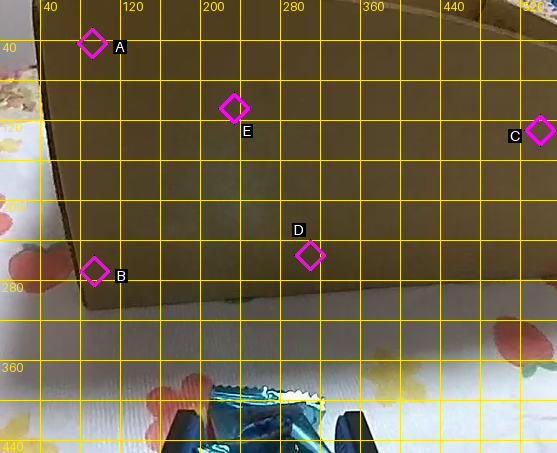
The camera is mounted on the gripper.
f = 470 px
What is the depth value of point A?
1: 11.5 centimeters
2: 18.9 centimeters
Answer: 1
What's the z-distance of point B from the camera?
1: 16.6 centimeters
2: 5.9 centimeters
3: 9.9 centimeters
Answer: 1
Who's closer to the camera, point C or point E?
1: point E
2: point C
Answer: 1
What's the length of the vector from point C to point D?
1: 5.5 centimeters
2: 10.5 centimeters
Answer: 2
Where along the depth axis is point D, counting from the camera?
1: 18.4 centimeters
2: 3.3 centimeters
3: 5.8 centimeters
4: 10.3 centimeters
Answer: 1
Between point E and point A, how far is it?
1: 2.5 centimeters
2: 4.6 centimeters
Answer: 2
